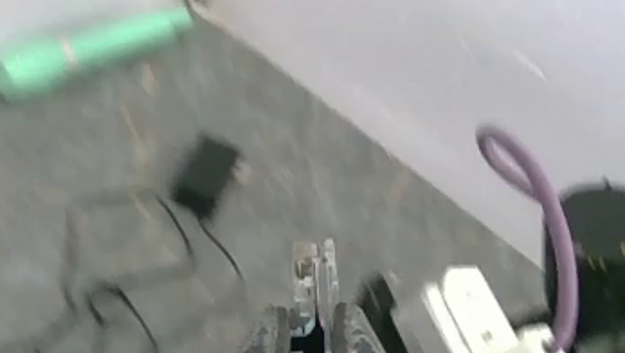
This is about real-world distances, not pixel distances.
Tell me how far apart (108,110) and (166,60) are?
0.340 feet

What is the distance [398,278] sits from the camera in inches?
30.13

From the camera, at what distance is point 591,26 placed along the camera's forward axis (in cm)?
74.4

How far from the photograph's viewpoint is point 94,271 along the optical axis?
2.113 feet

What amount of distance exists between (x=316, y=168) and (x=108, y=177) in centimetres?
21.9

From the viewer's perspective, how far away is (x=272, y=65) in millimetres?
894

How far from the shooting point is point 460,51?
827mm

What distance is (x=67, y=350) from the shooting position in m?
0.591

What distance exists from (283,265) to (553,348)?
0.374m

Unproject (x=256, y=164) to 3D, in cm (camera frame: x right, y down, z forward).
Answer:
(-5.6, -1.1, 79.0)

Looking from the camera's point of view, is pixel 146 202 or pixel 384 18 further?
pixel 384 18

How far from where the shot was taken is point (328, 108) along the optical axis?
886 mm

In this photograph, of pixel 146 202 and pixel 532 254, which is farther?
pixel 532 254

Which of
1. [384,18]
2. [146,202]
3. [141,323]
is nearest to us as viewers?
[141,323]

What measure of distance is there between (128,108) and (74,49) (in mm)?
74

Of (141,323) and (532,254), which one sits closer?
(141,323)

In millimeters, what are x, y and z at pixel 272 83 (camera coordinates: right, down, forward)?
(-44, -102, 876)

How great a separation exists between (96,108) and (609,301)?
532 mm

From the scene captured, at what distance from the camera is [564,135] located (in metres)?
0.813

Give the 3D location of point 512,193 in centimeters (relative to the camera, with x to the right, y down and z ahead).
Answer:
(22.6, 2.0, 87.9)

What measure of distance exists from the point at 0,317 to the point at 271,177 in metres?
0.298

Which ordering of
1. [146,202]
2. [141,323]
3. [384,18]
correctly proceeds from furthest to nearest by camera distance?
[384,18] → [146,202] → [141,323]

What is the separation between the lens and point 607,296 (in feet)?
1.232
